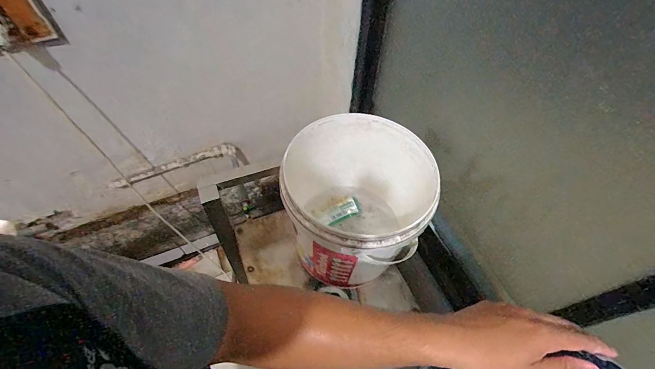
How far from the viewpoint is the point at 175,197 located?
3.957 ft

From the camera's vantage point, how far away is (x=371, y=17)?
0.780 m

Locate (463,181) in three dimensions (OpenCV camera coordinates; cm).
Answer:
(26.9, -0.6, 63.5)

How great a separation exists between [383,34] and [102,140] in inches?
32.73

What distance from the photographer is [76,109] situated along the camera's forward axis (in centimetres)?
82.4

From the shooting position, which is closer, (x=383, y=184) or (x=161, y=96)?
(x=383, y=184)

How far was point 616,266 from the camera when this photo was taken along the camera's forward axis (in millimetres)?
492

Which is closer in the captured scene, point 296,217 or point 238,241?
point 296,217

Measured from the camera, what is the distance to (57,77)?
75.1 centimetres

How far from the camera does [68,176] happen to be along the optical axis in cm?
94.0

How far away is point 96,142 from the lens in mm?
909

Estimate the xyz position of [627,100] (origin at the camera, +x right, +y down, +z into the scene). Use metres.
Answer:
(0.450, -0.125, 0.480)

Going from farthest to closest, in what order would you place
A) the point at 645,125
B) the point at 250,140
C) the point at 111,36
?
the point at 250,140 > the point at 111,36 > the point at 645,125

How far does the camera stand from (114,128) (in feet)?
3.028

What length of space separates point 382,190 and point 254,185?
664 millimetres

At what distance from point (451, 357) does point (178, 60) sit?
2.892ft

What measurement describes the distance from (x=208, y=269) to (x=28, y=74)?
811 mm

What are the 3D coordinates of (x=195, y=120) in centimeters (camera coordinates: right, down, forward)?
(-42.9, -20.9, 103.8)

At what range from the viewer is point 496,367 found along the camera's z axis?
0.298m

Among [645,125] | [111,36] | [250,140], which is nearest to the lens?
[645,125]

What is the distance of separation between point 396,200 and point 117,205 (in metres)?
0.953

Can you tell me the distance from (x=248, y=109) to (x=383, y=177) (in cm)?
57.2

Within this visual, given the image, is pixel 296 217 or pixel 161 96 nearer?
pixel 296 217
